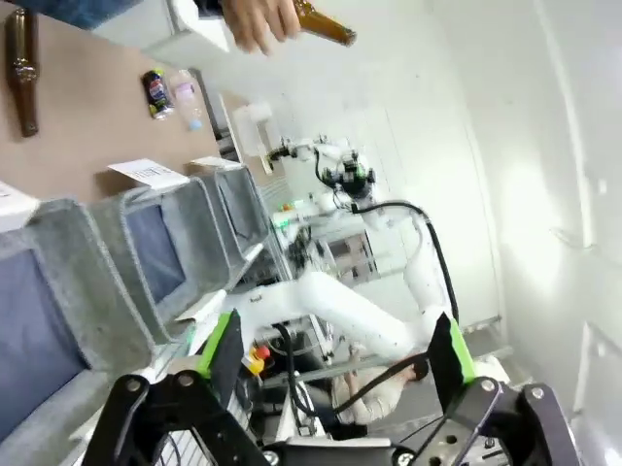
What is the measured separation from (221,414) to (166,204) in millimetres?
664

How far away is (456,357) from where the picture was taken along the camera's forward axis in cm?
11.1

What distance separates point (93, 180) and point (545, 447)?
62.9cm

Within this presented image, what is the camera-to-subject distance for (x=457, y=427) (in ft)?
0.250

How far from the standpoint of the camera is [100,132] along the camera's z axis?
52.9 centimetres

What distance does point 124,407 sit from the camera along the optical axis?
77 millimetres

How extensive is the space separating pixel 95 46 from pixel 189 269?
52.5cm

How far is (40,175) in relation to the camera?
1.237 ft

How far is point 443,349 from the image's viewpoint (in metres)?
0.124

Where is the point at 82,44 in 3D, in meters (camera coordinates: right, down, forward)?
(-0.458, -0.402, 0.485)

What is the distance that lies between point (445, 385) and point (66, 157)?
576 mm

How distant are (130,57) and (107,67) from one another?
133 millimetres

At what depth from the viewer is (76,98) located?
469mm

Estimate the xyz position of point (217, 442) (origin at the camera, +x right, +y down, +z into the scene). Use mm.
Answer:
(-25, 47, 75)

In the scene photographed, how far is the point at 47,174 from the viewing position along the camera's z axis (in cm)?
39.0

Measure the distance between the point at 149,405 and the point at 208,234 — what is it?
65.5cm

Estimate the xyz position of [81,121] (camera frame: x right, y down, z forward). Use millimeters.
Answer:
(-407, -222, 479)

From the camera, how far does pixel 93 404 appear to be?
0.285 metres
